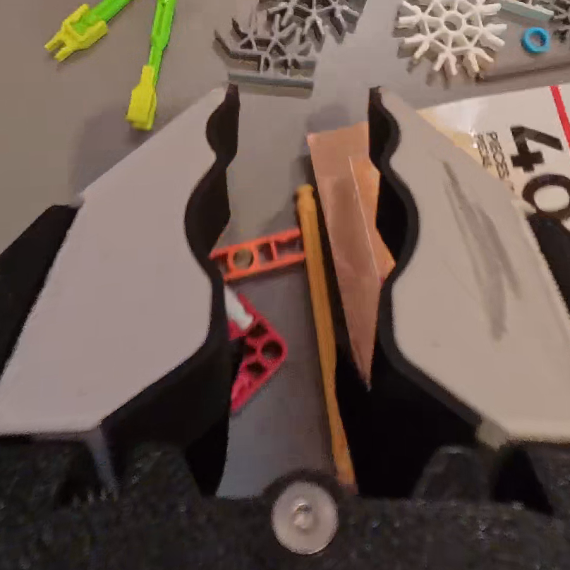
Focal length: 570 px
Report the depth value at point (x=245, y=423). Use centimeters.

18.3cm

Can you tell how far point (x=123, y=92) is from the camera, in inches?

7.1in

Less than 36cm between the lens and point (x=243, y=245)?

yes

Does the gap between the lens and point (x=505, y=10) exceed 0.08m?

yes

